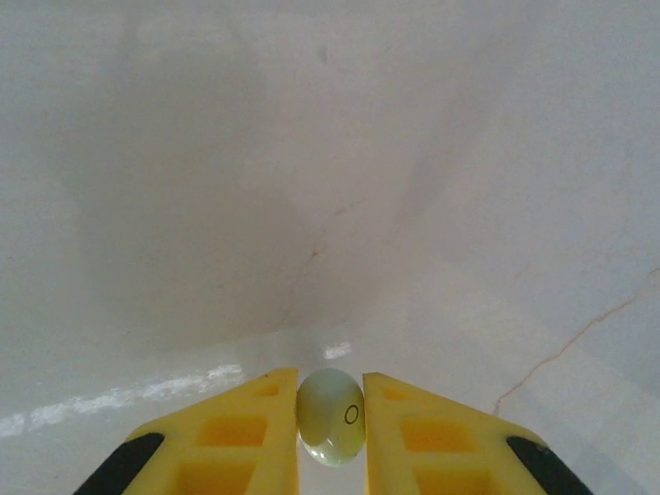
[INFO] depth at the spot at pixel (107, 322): 4 inches
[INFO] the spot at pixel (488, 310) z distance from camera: 5 inches
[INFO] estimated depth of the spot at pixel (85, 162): 3 inches
